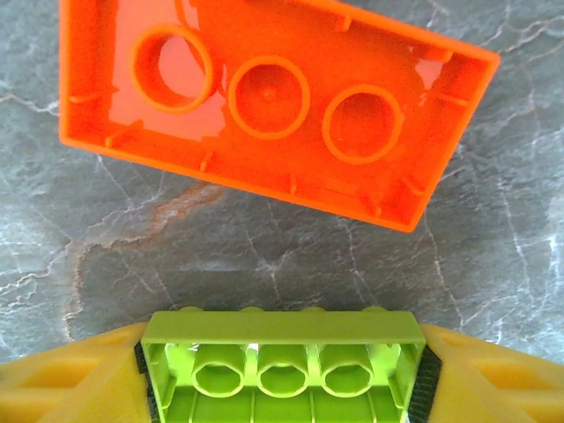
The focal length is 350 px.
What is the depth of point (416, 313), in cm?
9.1
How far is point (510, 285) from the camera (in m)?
0.09
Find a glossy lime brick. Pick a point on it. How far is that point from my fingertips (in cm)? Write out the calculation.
Where the fingertips would meet: at (282, 340), depth ~ 9.4 cm
Glossy lime brick: at (251, 365), depth ~ 8.9 cm
Ahead = object depth - fingertip depth = 8.9 - 9.4 = -0.5 cm
Right of the fingertips ~ -0.8 cm
Down from the fingertips ~ 0.5 cm
Distance = sqrt(ahead**2 + right**2 + down**2) = sqrt((-0.5)**2 + (-0.8)**2 + 0.5**2) = 1.1 cm
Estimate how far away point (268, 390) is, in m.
0.08
